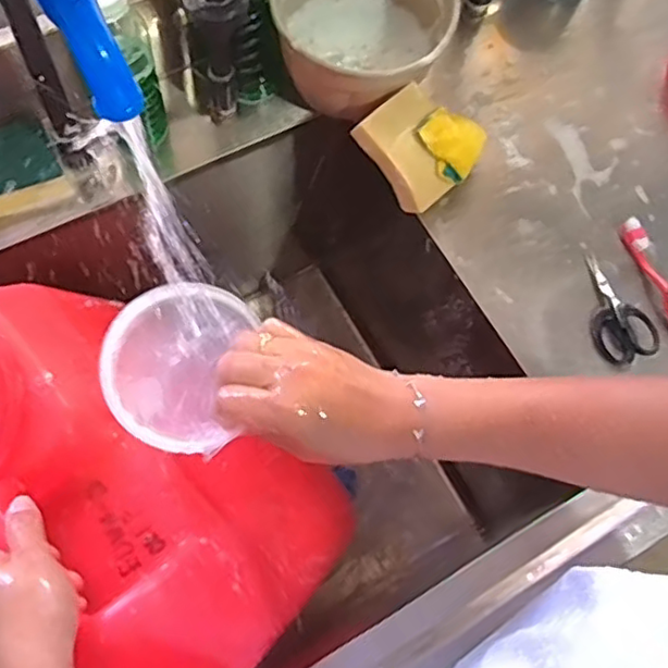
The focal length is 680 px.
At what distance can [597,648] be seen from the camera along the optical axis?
322 mm

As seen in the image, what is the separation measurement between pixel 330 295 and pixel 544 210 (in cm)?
40.7

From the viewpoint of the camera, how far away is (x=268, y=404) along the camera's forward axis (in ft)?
1.33

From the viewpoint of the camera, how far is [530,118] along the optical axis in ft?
2.30

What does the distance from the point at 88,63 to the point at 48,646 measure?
0.942ft

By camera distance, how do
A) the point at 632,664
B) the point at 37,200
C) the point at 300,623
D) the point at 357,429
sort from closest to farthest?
1. the point at 632,664
2. the point at 357,429
3. the point at 37,200
4. the point at 300,623

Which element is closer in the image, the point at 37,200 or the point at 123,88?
the point at 123,88

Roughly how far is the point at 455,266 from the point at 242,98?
0.896ft

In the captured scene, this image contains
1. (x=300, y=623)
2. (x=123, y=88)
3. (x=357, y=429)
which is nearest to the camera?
(x=123, y=88)

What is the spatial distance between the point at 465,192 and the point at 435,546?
0.47 metres

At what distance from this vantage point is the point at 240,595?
44.1 cm

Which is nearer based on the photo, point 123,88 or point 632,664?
point 123,88

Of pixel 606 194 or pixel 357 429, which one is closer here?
pixel 357 429

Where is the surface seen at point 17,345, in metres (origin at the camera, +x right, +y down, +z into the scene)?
(-0.213, 0.008, 0.451)

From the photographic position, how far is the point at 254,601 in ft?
1.47

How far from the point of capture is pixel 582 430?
41.6 centimetres

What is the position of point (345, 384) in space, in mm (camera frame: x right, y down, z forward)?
(7, 31, 424)

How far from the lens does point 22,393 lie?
17.29 inches

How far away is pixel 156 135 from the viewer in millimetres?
647

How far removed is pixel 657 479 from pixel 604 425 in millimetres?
45

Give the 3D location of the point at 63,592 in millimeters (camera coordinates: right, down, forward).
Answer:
(-151, 144, 384)

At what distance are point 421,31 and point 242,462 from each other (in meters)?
0.46

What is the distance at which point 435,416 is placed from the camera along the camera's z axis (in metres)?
0.43
